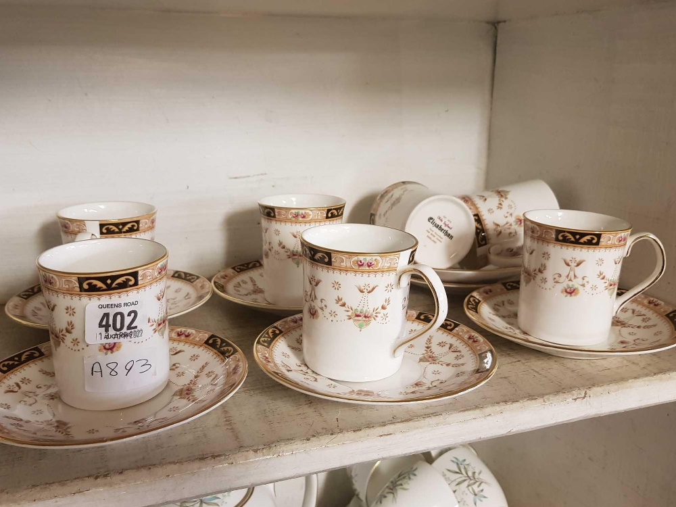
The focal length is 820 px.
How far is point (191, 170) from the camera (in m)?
0.609
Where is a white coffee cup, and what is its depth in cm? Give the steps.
Position in the image: (107, 320)
Endpoints: (101, 239), (114, 408)
Span in pixels = sqrt((114 - 101)**2 + (408 - 239)**2) = 169 px
Real span ~ 8.7 cm
Depth = focal length * real span / span in pixels = 820 * 8.7 / 169 = 42.2 cm
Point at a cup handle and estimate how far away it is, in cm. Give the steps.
Position in the image: (435, 294)
Endpoints: (402, 353), (428, 266)
Span in pixels = sqrt((428 - 402)**2 + (353 - 266)**2) = 91 px
Real span ~ 4.9 cm
Depth = focal length * real span / span in pixels = 820 * 4.9 / 91 = 44.2 cm
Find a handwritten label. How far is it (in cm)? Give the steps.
Position in the image: (121, 370)
Endpoints: (84, 378), (157, 361)
Span in pixels = sqrt((157 - 84)**2 + (378 - 361)**2) = 75 px
Real span ~ 3.9 cm
Depth = focal length * real span / span in pixels = 820 * 3.9 / 75 = 42.6 cm
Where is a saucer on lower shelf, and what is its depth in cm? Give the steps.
Position in the image: (416, 375)
Endpoints: (257, 363), (497, 365)
Span in pixels = sqrt((497 - 257)**2 + (365 - 363)**2) = 240 px
Real span ~ 13.4 cm
Depth = focal length * real span / span in pixels = 820 * 13.4 / 240 = 45.8 cm
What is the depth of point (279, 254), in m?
0.548
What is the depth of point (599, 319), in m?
0.480
